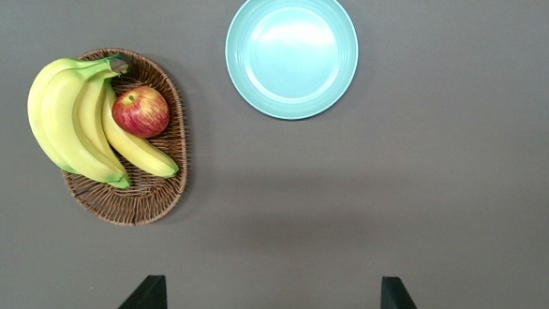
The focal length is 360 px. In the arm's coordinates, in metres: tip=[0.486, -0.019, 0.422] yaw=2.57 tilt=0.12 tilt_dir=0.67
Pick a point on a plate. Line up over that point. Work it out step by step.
Plate: at (291, 39)
Spot straight below the gripper: (302, 132)
Error right in the picture: about -0.014 m
Error up in the picture: about 0.143 m
Picture right, in the arm's axes = (cos(yaw), sin(yaw)) = (cos(2.57), sin(2.57)) = (-0.841, 0.541)
Picture up, in the arm's axes = (-sin(yaw), cos(yaw)) = (-0.541, -0.841)
Move = error right * picture right + error up * picture up = -0.014 * (-0.841, 0.541) + 0.143 * (-0.541, -0.841) = (-0.066, -0.128) m
New position = tip + move = (0.486, -0.019) + (-0.066, -0.128) = (0.420, -0.147) m
Length of the move = sqrt((-0.066)^2 + (-0.128)^2) = 0.144 m
Already lined up (within 0.02 m)? 0.144 >= 0.02, so no
